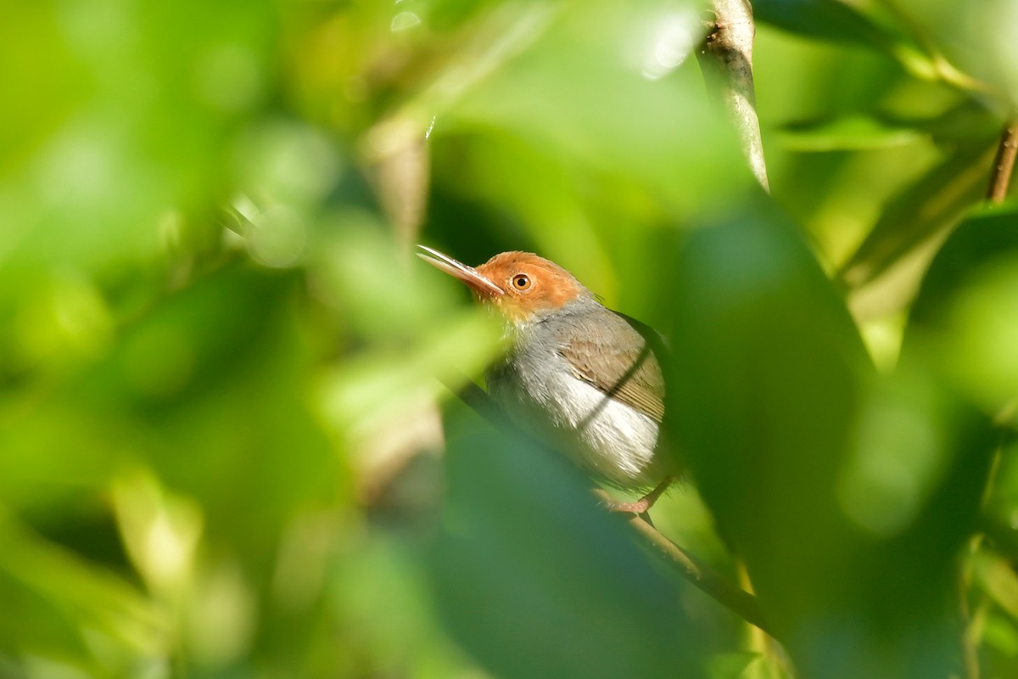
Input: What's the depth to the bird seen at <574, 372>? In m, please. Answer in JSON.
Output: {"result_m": 0.300}
